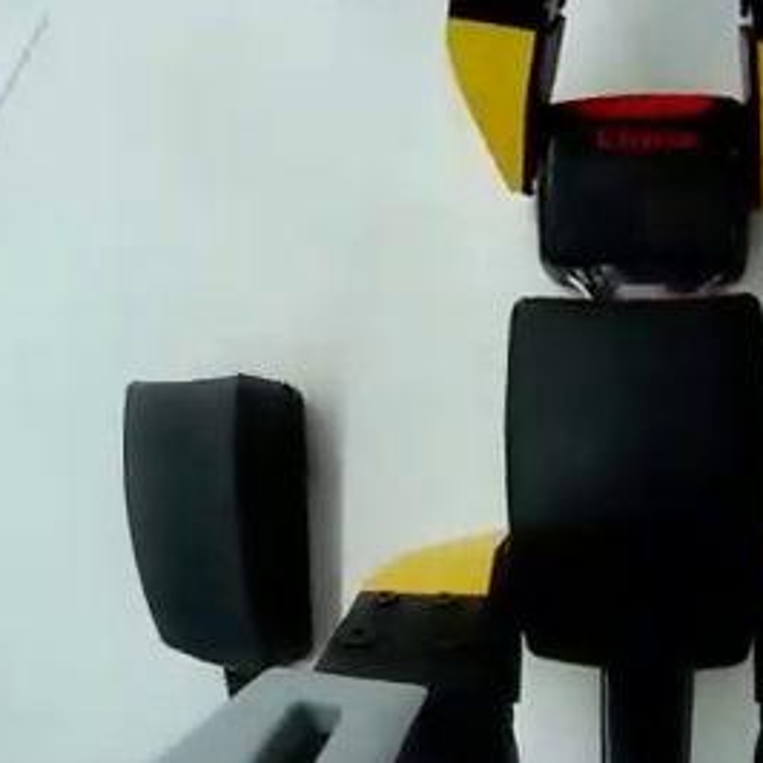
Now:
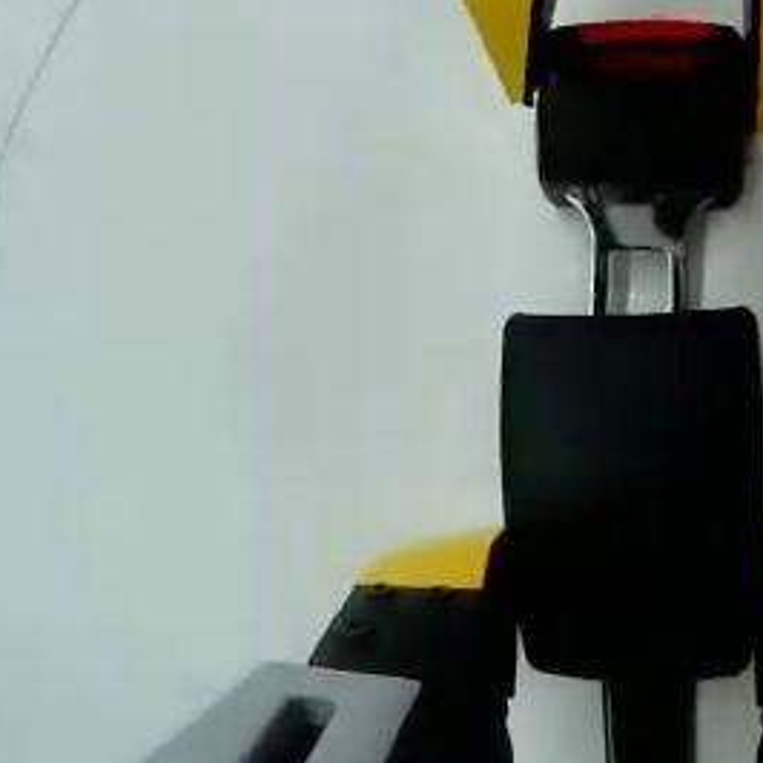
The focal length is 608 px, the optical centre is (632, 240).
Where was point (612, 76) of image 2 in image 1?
moved
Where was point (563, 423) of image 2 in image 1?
moved
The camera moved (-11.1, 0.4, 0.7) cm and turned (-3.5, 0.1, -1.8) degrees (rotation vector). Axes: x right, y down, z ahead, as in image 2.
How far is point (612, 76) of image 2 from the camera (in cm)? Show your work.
In image 1: it moved, so can't triangulate
Depth ≈ 14.1 cm
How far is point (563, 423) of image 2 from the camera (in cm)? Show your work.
In image 1: it moved, so can't triangulate
Depth ≈ 10.7 cm
